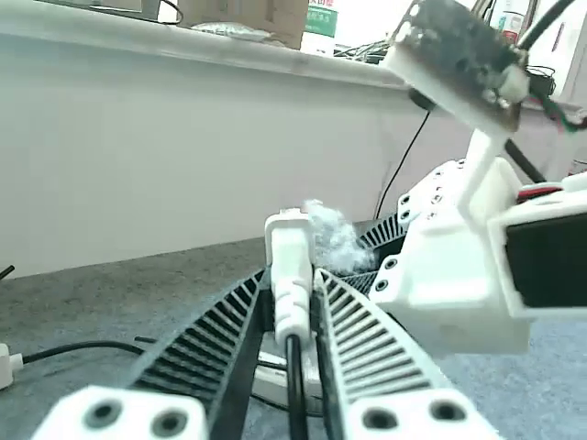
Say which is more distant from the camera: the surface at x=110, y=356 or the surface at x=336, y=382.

surface at x=110, y=356

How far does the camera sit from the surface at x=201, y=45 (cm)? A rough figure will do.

46

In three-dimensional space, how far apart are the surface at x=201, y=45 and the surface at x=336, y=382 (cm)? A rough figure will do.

46

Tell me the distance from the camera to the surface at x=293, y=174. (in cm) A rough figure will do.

63

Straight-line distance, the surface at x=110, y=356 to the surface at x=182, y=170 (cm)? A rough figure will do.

24

